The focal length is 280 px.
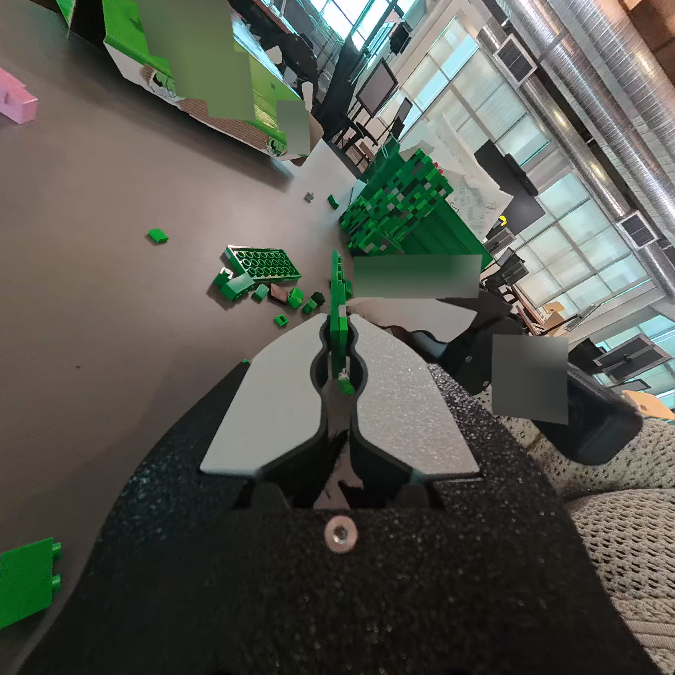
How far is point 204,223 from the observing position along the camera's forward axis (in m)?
0.22

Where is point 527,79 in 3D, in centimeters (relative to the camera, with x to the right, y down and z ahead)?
(317.3, -429.8, 472.0)

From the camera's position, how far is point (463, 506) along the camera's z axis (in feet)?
0.19

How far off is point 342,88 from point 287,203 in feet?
6.63

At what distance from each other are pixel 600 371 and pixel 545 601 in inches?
104.38

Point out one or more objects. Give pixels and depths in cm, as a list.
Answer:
- flat green studded lego panel (338, 292): 13.1 cm

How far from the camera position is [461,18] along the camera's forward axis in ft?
15.57

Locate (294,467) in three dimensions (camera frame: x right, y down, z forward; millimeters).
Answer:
(-10, 31, 68)

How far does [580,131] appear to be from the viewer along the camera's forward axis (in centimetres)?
458.2

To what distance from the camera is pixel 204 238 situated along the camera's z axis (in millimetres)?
208

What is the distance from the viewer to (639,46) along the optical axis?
3000mm

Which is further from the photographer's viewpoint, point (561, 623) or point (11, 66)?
point (11, 66)

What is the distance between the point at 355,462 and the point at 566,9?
5.41m

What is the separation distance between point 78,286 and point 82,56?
0.799 feet

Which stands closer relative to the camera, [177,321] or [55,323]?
[55,323]

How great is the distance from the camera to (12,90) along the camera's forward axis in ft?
0.48

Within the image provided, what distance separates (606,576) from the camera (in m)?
0.26

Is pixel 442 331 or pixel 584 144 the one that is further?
pixel 584 144
